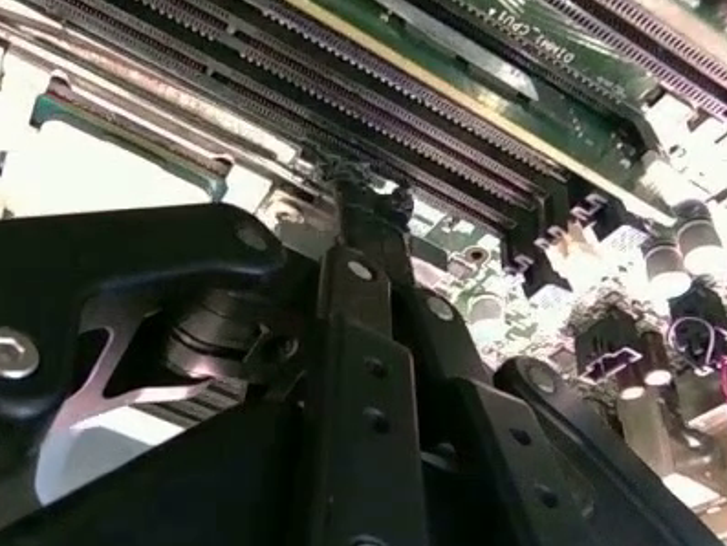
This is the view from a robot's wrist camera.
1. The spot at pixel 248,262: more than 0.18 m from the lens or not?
No.
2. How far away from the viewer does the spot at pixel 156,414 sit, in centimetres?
Around 22.7 cm.
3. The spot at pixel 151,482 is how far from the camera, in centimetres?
Around 6.8 cm.
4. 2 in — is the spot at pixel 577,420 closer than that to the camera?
No.
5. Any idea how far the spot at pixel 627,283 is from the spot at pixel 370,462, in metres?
Around 0.116 m.
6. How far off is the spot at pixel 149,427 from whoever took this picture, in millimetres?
Around 232 mm.
